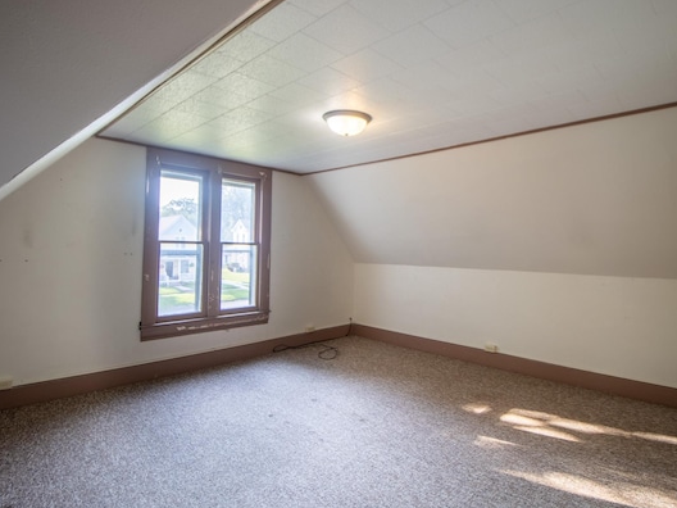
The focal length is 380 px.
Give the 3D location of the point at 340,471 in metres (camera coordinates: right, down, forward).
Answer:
(0.02, 1.32, 2.34)

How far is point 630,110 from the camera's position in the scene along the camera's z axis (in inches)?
98.2

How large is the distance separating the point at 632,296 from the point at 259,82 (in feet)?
12.3

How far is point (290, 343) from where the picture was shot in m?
5.06

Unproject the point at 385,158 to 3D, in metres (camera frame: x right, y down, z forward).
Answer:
(0.50, -1.01, 3.97)

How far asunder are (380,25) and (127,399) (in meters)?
3.46

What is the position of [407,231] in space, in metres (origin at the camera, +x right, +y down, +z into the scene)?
(0.86, -0.28, 4.69)

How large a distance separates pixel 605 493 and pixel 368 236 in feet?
12.1

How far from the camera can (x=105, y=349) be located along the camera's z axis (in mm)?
3666

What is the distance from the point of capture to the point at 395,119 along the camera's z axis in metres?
2.86

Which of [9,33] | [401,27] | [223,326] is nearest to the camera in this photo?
[9,33]

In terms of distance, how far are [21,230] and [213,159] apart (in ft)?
5.93

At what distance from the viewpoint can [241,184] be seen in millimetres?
4666

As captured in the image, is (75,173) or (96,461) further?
(75,173)

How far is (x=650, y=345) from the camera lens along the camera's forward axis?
11.0 feet

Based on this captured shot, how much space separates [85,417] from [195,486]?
1.41m

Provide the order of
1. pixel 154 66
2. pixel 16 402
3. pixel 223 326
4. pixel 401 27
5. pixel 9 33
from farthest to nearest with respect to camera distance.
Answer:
pixel 223 326 → pixel 16 402 → pixel 401 27 → pixel 154 66 → pixel 9 33

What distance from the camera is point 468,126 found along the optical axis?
9.62ft

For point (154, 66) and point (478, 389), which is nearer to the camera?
point (154, 66)

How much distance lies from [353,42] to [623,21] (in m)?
1.20

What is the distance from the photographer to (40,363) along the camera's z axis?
3.34 metres

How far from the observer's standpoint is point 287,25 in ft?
5.58

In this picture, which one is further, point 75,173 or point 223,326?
point 223,326
